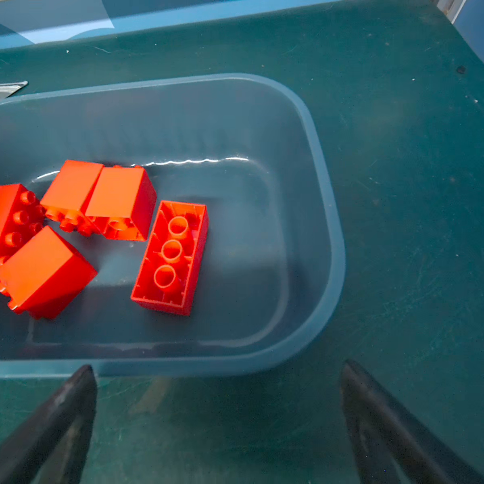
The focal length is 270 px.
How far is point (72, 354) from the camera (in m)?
0.165
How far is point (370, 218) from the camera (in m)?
0.187
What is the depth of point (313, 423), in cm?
13.8
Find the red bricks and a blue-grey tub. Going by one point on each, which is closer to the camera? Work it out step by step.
Red bricks: pixel (44, 272), depth ≈ 15.9 cm
Blue-grey tub: pixel (332, 251), depth ≈ 11.1 cm
Depths: 11.1 < 15.9
Closer: blue-grey tub
